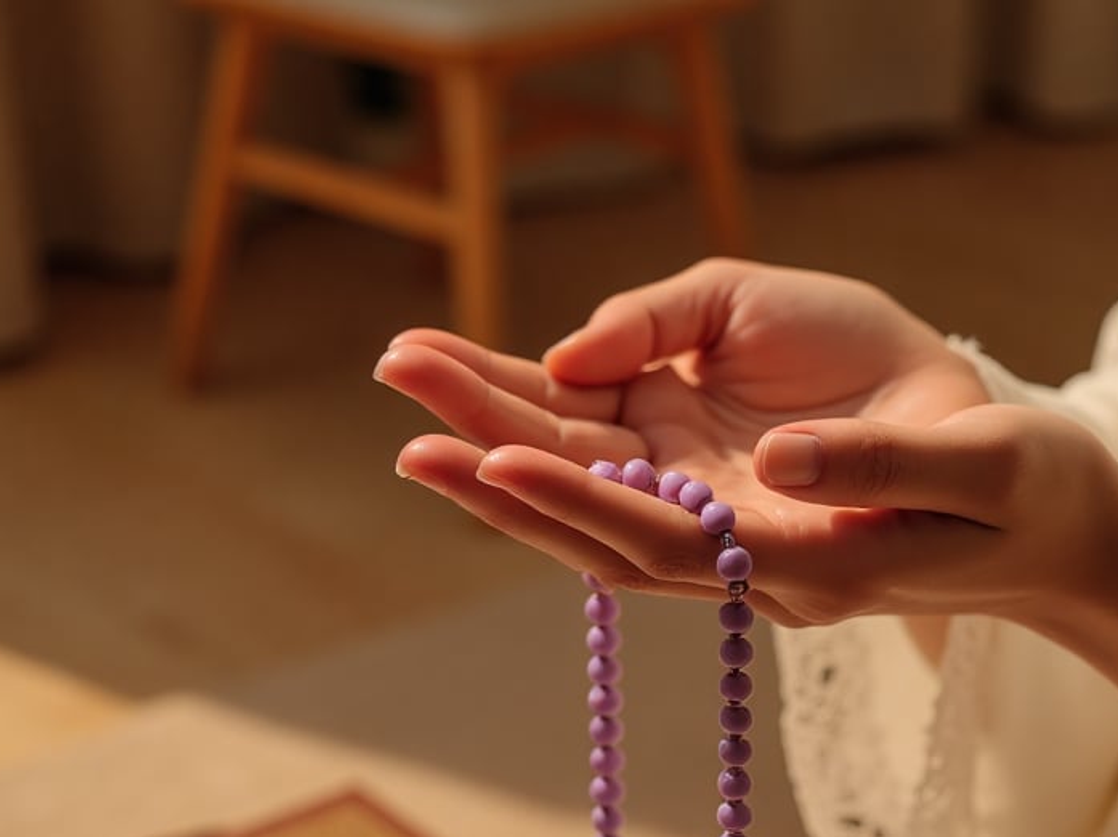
The stool leg at (214,191) is at a depth of 165 cm.
